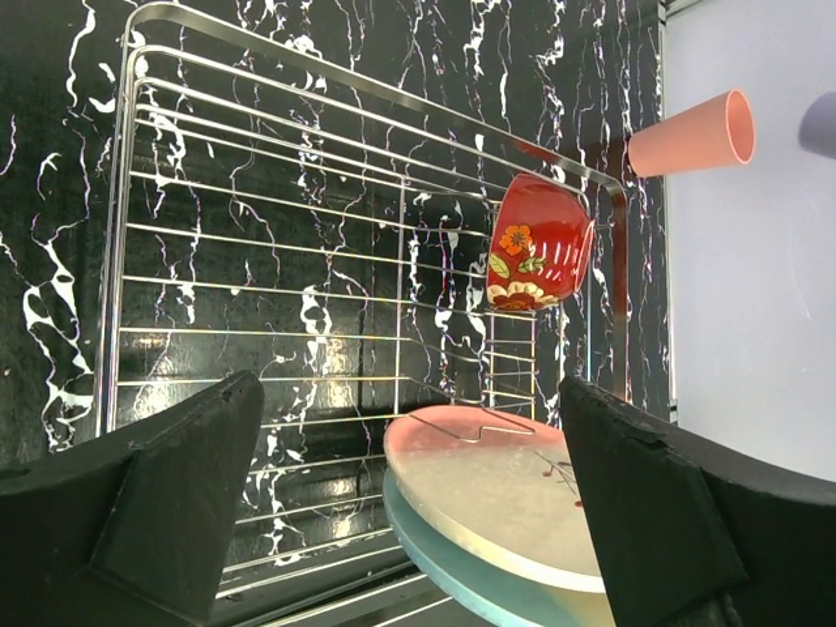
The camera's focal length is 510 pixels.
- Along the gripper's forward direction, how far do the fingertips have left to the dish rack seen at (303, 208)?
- Approximately 227mm
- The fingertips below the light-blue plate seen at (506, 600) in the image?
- No
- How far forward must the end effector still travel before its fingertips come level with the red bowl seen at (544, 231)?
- Approximately 213mm
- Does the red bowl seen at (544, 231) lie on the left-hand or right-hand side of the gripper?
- Right
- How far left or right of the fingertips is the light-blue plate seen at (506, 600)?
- 47mm right
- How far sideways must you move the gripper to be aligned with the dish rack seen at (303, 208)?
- 87mm left
